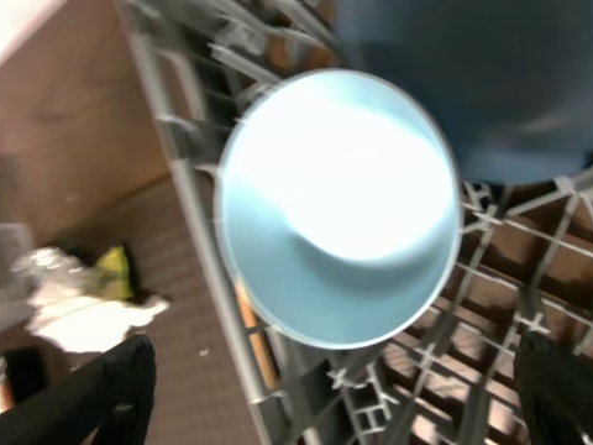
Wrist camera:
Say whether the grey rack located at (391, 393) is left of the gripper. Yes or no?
No
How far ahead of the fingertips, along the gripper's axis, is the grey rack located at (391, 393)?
14cm
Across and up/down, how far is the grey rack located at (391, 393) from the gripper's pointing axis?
Right 4cm; down 17cm
